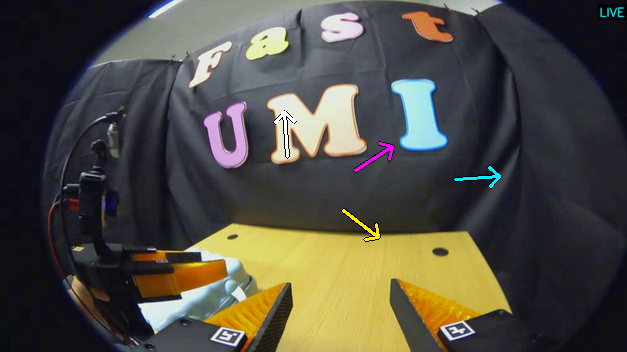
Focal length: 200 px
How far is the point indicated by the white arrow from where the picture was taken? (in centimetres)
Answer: 76
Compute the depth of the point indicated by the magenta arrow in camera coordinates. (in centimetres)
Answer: 66
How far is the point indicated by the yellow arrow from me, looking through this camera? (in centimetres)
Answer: 66
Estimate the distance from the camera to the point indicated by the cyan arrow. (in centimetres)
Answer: 56
